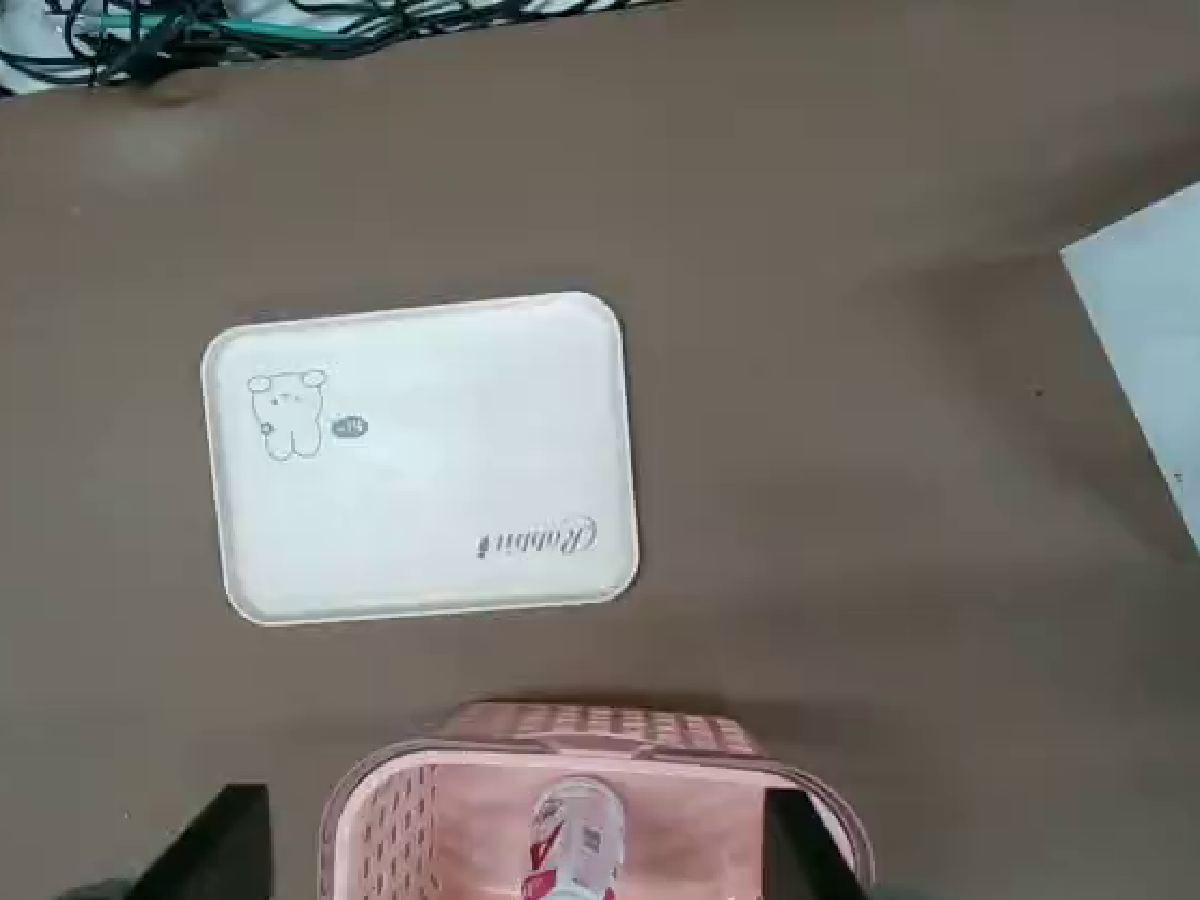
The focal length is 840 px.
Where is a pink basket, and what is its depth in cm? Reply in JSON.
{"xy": [425, 827], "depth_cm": 59.7}
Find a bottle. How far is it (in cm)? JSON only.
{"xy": [578, 817], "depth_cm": 54.2}
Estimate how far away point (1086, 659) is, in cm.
59.0
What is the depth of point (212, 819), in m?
0.12
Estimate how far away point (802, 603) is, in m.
0.60
